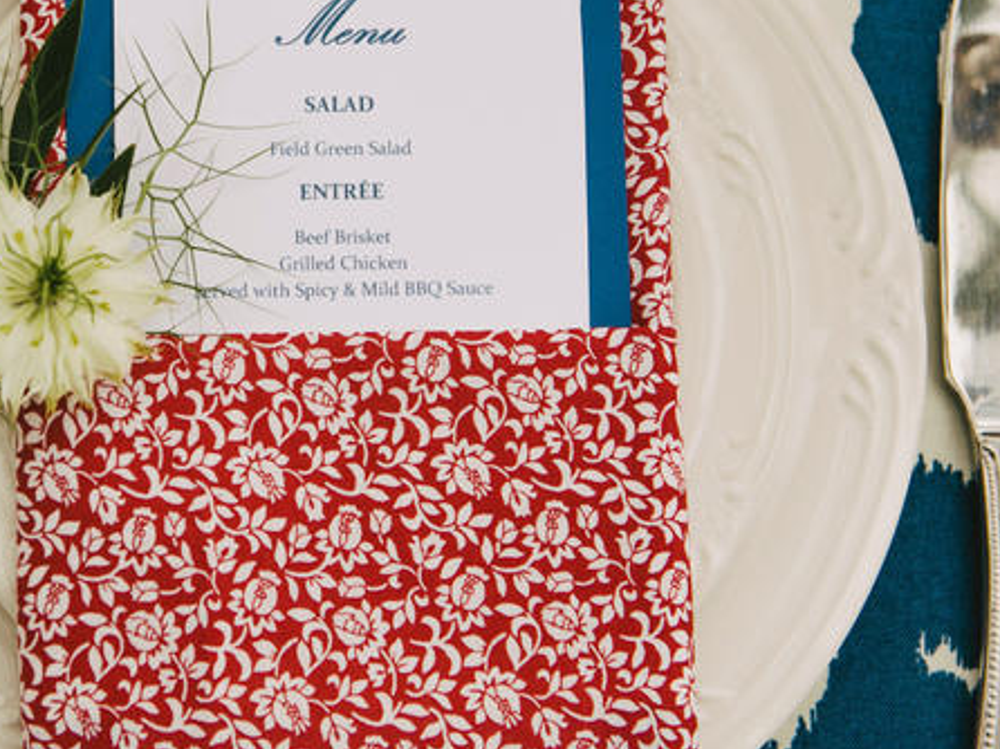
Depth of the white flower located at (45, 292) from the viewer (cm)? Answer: 30.6 cm
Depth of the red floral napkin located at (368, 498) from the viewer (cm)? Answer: 32.6 cm
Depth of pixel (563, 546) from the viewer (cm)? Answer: 32.7 cm
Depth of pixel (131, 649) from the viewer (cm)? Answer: 32.2 cm
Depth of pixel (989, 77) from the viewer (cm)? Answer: 37.6 cm
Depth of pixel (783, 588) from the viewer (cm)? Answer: 34.5 cm
